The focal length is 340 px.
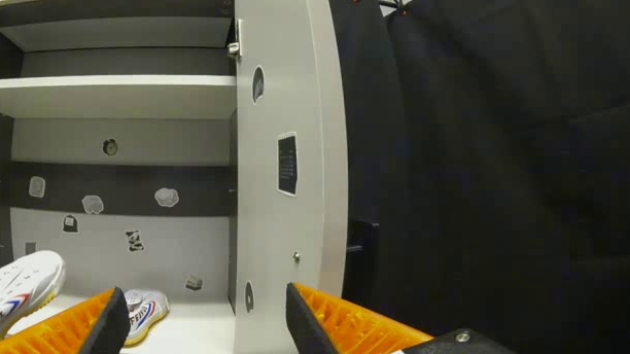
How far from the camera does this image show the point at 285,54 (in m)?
0.217

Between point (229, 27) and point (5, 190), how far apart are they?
0.616 metres

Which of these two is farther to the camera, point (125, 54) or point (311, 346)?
point (125, 54)

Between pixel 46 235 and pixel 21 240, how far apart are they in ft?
0.231

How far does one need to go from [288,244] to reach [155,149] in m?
0.526

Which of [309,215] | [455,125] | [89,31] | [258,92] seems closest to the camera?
[309,215]

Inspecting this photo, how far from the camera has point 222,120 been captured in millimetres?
680

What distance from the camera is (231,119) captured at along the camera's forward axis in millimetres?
647

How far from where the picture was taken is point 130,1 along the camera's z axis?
1.222ft

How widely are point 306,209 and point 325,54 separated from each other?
0.100 metres

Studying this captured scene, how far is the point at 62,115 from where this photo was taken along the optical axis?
507 millimetres

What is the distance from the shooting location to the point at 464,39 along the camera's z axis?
0.863 m

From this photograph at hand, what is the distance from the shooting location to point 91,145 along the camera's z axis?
565mm

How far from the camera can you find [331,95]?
0.172 metres

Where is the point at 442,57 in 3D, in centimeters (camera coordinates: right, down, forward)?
(44.0, -40.1, 94.6)

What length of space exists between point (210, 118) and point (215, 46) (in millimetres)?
187

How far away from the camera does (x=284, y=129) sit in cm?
23.0

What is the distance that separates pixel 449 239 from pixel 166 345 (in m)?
0.787

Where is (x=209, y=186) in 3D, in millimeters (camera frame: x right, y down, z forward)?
(-221, 25, 669)

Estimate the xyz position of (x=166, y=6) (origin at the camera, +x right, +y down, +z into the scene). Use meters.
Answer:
(-0.217, -0.308, 0.415)

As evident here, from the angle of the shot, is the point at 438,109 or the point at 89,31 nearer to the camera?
the point at 89,31

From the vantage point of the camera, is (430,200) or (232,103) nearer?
(232,103)

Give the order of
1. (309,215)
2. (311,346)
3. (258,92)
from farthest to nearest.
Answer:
(258,92) → (309,215) → (311,346)
